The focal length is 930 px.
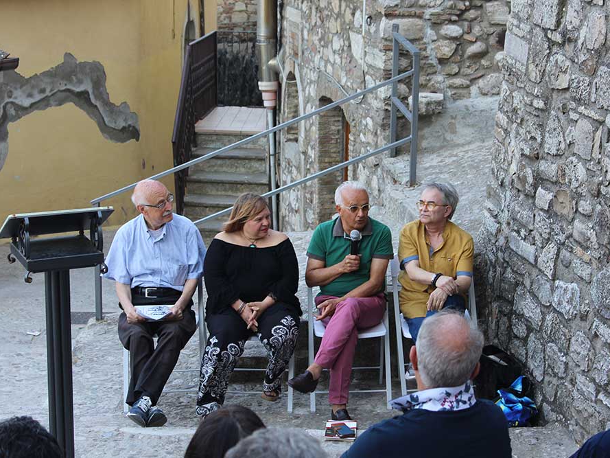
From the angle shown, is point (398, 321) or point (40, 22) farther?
point (40, 22)

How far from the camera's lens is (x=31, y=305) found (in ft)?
25.3

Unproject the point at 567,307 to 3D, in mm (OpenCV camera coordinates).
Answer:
(1160, 348, 4077)

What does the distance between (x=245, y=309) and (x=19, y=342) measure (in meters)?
2.68

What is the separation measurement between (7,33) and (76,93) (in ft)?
3.63

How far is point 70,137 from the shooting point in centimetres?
1078

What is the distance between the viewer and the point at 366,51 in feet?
23.4

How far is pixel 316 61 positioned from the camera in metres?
9.13

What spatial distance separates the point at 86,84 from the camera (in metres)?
10.9

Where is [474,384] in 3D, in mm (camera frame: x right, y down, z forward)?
(834, 763, 4554)

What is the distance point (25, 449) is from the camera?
224 cm

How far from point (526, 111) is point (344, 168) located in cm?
443

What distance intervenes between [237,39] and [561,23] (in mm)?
14524

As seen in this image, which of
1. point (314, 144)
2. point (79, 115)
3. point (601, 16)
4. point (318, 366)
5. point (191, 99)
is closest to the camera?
point (601, 16)

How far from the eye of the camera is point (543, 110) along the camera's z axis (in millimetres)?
4296

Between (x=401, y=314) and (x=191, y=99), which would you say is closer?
(x=401, y=314)

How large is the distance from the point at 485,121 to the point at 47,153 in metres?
5.72

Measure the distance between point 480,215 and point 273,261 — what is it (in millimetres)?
1523

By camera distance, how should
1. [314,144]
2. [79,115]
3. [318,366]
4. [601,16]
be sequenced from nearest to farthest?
[601,16], [318,366], [314,144], [79,115]

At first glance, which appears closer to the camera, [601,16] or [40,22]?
[601,16]

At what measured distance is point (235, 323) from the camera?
15.2ft

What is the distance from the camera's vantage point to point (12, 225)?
329 cm

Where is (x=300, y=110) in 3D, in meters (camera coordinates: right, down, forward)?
(-0.05, -1.33, 10.46)
